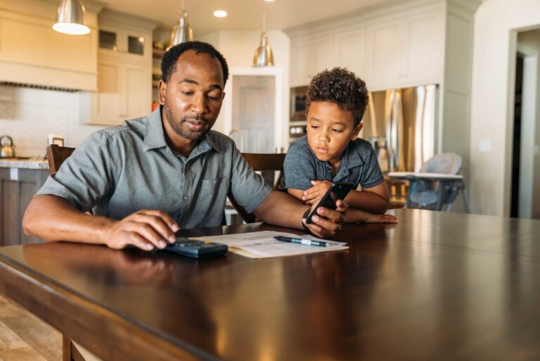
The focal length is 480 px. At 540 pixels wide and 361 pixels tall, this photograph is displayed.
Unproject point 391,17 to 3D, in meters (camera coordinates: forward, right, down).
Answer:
(5.48, 1.39, -1.86)

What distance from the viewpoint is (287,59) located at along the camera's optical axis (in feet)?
22.1

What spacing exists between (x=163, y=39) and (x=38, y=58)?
7.04ft

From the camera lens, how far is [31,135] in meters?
5.67

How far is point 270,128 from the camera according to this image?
681cm

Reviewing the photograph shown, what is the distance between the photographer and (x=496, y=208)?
5.16 metres

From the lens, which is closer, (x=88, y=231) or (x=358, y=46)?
(x=88, y=231)

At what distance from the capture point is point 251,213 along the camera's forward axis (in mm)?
1615

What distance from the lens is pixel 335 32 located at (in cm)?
607

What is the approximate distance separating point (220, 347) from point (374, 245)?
65 centimetres

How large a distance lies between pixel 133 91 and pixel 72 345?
227 inches

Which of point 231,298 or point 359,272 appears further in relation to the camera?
point 359,272

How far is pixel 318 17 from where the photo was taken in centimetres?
603

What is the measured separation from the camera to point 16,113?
5559 mm

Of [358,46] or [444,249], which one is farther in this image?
[358,46]

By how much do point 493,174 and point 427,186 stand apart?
1.30 metres

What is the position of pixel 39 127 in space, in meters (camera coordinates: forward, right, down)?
(5.75, -2.75, -0.64)

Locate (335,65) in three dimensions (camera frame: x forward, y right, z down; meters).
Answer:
(6.00, 0.82, -1.43)

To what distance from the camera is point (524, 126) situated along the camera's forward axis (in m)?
6.62

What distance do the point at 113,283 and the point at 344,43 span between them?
18.9 ft

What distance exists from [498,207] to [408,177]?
5.45 feet

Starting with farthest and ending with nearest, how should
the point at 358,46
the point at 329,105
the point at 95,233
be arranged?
the point at 358,46 > the point at 329,105 > the point at 95,233

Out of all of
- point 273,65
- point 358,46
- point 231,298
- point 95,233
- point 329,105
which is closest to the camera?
point 231,298
